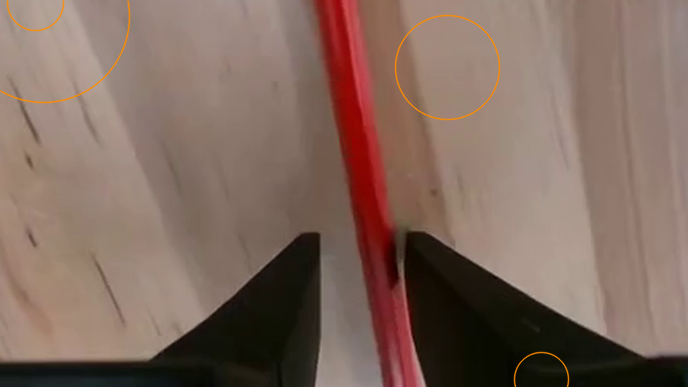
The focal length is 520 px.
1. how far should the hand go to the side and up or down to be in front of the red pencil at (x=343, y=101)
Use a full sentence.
The in-plane displacement between the gripper axis and the red pencil at (x=343, y=101) amounts to 0.6 centimeters to the left and 3.2 centimeters up.
